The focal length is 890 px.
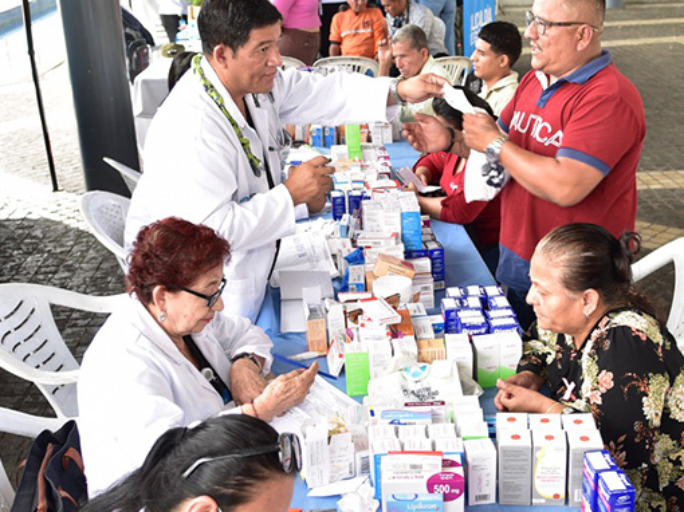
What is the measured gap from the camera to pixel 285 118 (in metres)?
4.76

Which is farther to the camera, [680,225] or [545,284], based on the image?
[680,225]

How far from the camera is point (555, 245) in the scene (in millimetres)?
2548

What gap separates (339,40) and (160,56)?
5.99ft

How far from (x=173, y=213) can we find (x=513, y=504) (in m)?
1.82

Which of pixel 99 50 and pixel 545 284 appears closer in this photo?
pixel 545 284

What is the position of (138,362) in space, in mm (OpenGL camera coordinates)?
(-550, -293, -2482)

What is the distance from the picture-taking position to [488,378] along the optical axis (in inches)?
111

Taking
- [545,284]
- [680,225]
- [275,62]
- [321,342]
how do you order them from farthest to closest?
[680,225] > [275,62] > [321,342] > [545,284]

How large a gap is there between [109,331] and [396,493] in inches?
38.6

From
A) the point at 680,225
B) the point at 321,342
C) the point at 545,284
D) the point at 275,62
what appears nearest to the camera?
the point at 545,284

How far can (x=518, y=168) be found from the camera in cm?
329

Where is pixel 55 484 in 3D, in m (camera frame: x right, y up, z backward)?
(-0.80, -0.64, -2.55)

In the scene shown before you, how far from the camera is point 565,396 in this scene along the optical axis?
266 centimetres

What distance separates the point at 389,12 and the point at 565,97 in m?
5.83

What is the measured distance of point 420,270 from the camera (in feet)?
11.1

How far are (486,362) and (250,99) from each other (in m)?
1.77

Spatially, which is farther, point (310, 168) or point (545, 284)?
point (310, 168)

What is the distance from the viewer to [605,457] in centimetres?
209

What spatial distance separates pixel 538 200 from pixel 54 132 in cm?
754

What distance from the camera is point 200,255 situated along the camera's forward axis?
8.42 feet

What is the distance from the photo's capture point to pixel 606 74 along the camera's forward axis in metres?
3.27

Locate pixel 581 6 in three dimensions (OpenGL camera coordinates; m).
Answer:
(0.87, 0.91, -3.23)
